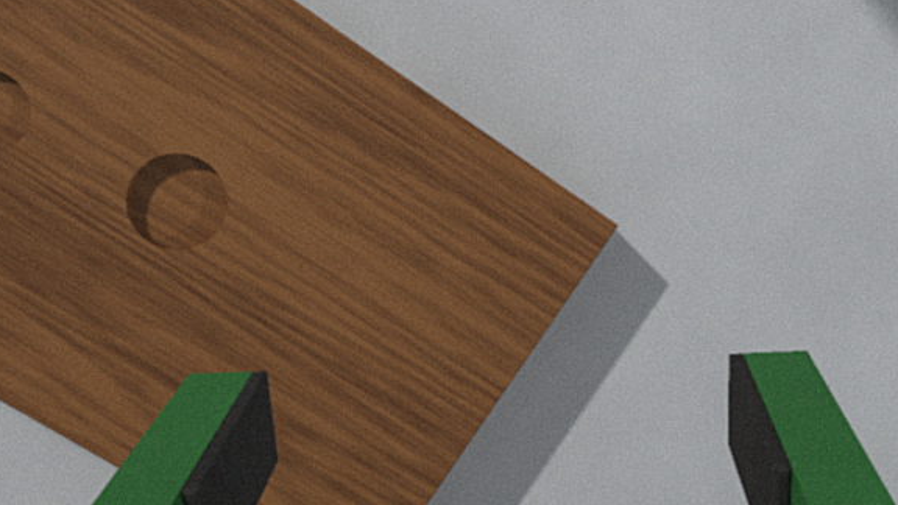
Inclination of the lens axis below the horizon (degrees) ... 80°
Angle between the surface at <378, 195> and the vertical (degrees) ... 90°
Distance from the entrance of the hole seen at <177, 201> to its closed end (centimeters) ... 0.4 cm
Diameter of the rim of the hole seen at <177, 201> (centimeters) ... 2.5 cm
